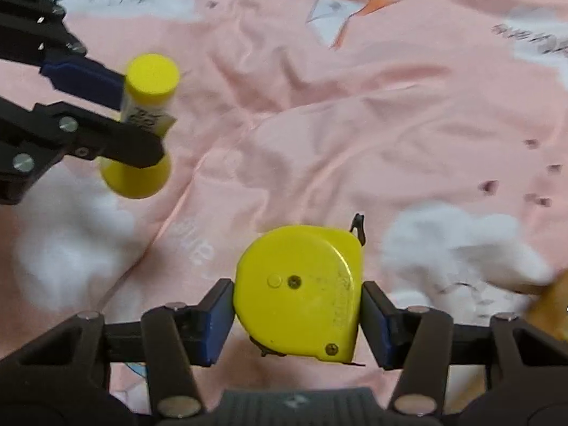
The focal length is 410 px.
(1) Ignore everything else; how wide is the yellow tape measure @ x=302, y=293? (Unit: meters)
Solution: About 0.042 m
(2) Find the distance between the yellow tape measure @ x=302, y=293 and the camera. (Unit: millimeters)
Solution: About 128 mm
